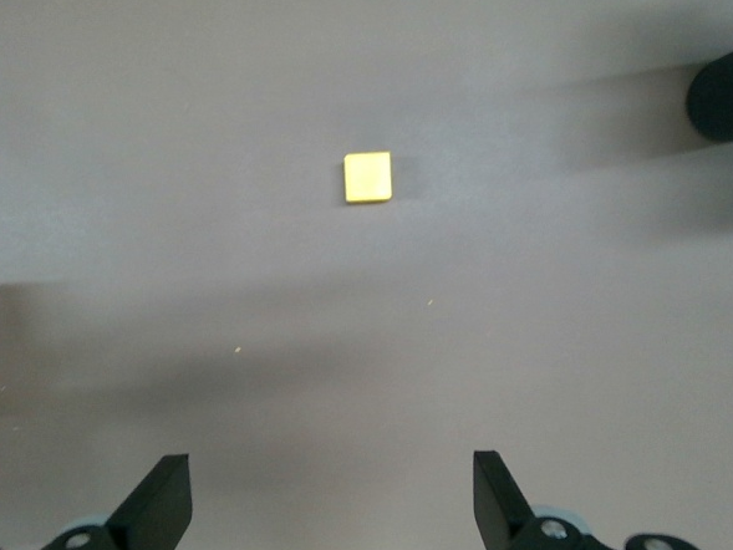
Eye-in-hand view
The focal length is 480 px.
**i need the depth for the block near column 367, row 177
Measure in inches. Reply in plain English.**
Roughly 20.5 in.

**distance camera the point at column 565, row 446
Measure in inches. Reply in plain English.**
23.2 in or so.

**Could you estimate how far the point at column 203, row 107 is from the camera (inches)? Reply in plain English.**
That's 22.1 in.

